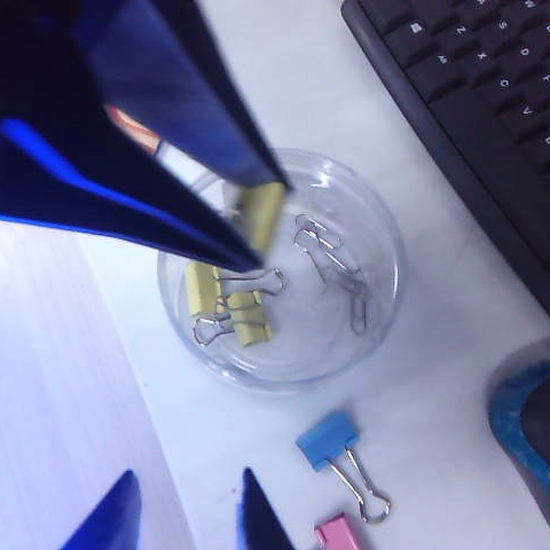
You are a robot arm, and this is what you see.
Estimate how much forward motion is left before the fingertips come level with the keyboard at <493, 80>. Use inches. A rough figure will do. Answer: 9
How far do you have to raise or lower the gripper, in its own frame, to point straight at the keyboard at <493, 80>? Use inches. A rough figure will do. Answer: up: 1
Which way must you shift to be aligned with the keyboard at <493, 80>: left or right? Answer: right
